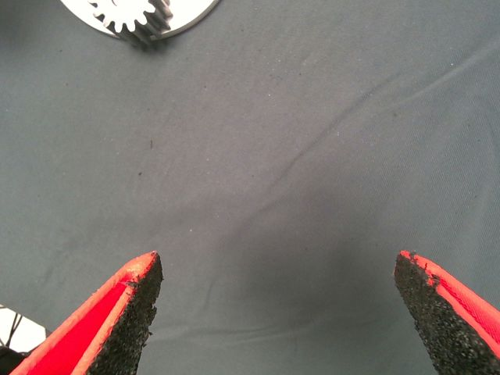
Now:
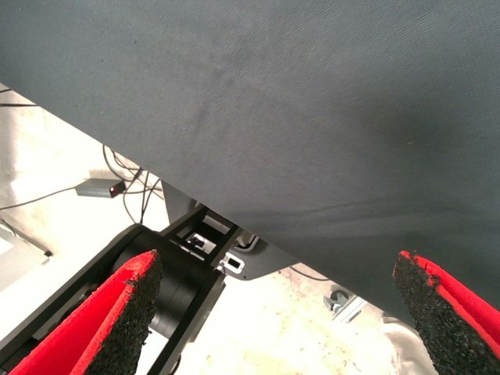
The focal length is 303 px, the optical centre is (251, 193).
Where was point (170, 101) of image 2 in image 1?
[29, 263]
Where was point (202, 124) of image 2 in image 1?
[49, 277]
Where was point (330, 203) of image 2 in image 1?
hidden
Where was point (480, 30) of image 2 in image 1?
[180, 241]
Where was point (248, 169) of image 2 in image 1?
[77, 304]
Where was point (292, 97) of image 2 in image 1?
[101, 265]
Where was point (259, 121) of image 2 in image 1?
[84, 277]
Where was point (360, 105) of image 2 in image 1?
hidden
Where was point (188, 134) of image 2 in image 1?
[39, 283]
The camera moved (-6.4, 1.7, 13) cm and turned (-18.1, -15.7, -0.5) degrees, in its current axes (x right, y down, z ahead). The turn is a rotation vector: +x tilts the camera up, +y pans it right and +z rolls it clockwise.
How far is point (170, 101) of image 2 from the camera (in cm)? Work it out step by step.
Match in image 1: (29, 263)
Lens distortion: small
Corrected for the turn = (29, 263) rotated by (18.1, 15.7, 0.5) degrees = (140, 161)
Disparity in y = 161 - 101 = 60 px
Pixels from centre = 161 - 193 = -32 px
Depth = (focal length × move down - pixels from centre × move ahead) / disparity = (303 × 1.7 - (-32) × 13) / 60 = (515.1 - (-416)) / 60 = 931.1 / 60 = 15.5 cm
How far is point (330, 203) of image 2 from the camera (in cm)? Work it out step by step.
Match in image 1: hidden, so can't triangulate
Depth ≈ 14.0 cm
